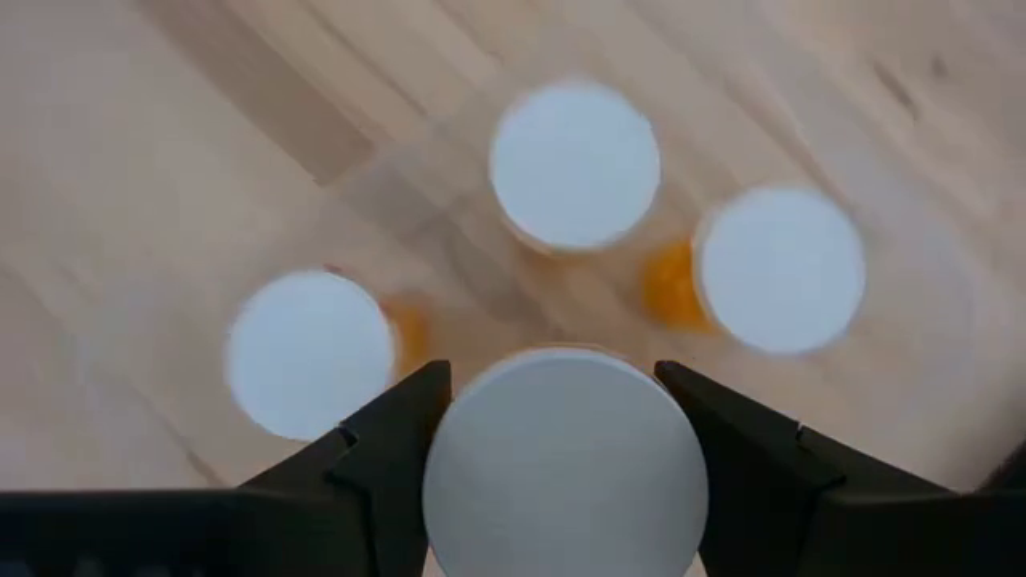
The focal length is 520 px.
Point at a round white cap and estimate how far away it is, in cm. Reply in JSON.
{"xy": [311, 345], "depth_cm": 13.8}
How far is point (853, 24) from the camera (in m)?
0.221
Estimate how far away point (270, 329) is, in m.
0.138
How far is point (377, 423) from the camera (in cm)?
7.5
